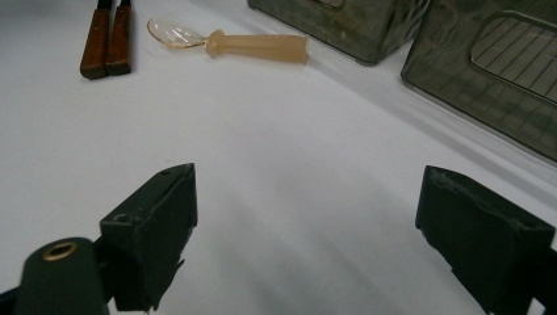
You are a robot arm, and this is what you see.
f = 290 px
Operator: Tell me the distance from the viewpoint to the point at (x=76, y=108).
Options: 10 cm | 19 cm
Robot: 19 cm
Operator: Tell me the distance from the viewpoint to the point at (x=386, y=47).
Options: 6 cm | 21 cm | 3 cm | 11 cm
Robot: 21 cm
Operator: Tell me the distance from the viewpoint to the point at (x=330, y=13).
Options: 14 cm | 21 cm
Robot: 21 cm
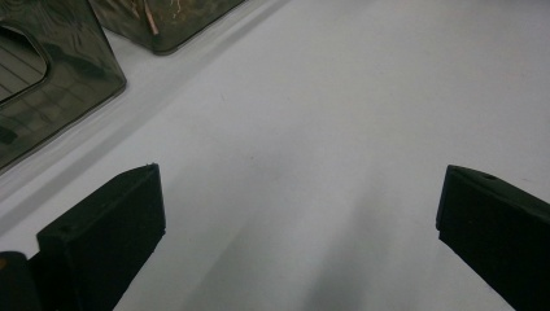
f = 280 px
Operator: Tell me the distance from the viewpoint to the point at (x=505, y=66).
Options: 21 cm | 38 cm
Robot: 21 cm
Operator: Tell me the distance from the viewpoint to the point at (x=209, y=206).
Options: 8 cm | 5 cm | 14 cm | 23 cm
Robot: 14 cm
Operator: Tell me the distance from the viewpoint to the point at (x=256, y=65).
Options: 12 cm | 7 cm | 20 cm
Robot: 20 cm
